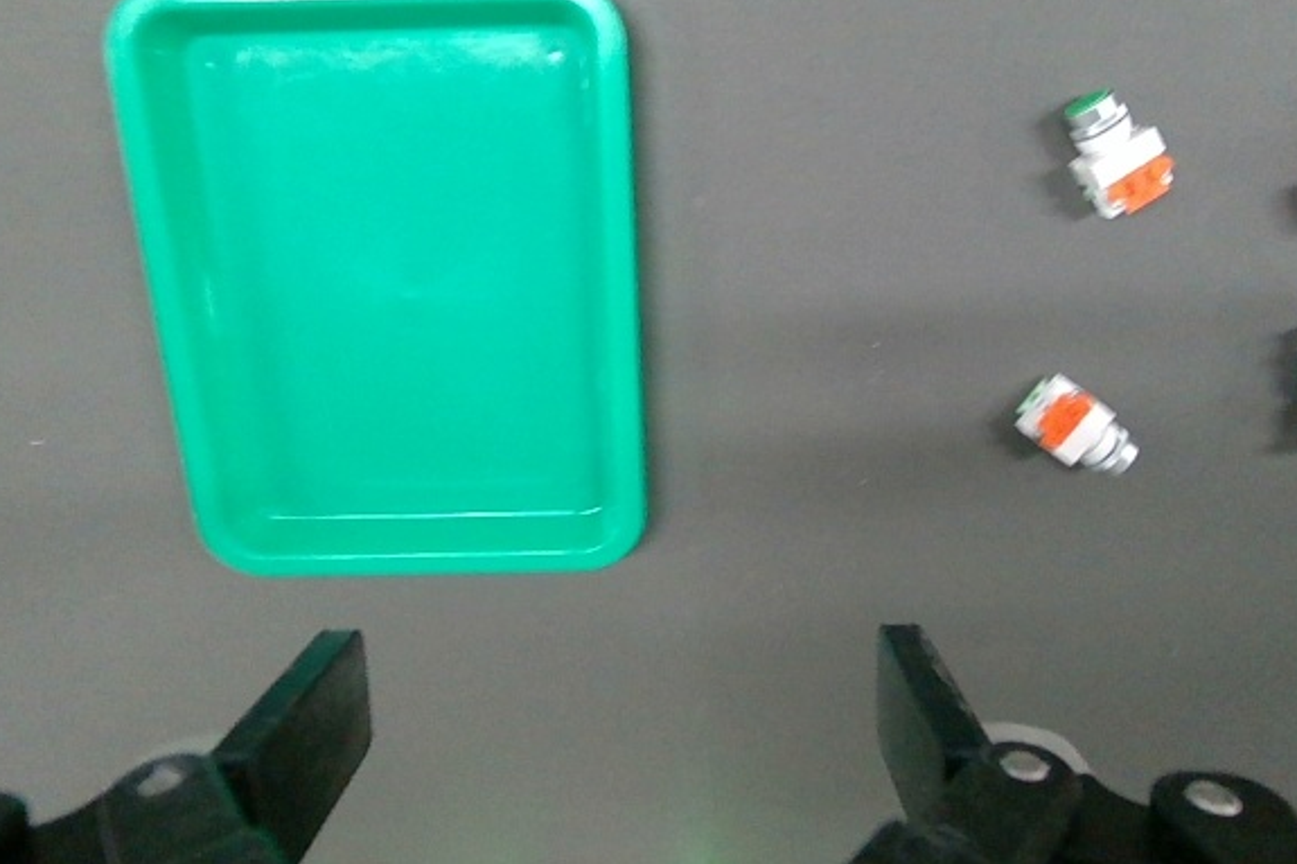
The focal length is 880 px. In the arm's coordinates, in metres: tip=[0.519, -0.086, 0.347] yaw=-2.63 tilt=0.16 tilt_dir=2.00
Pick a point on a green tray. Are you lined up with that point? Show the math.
Green tray: pixel (382, 181)
Spot straight below the gripper: (670, 315)
Gap right in the image ≈ -0.158 m
Gap up in the image ≈ 0.080 m
Image right, in the arm's axes = (cos(yaw), sin(yaw)) = (cos(-2.63), sin(-2.63)) = (-0.872, -0.490)
Image up, in the arm's axes = (-sin(yaw), cos(yaw)) = (0.490, -0.872)
Move = gap right · image right + gap up · image up = -0.158 · (-0.872, -0.490) + 0.080 · (0.490, -0.872) = (0.177, 0.008) m
New position = tip + move = (0.519, -0.086) + (0.177, 0.008) = (0.696, -0.078) m
Distance to move = √(0.177² + 0.008²) = 0.177 m
Lined up (within 0.02 m)? 0.177 ≥ 0.02, so no
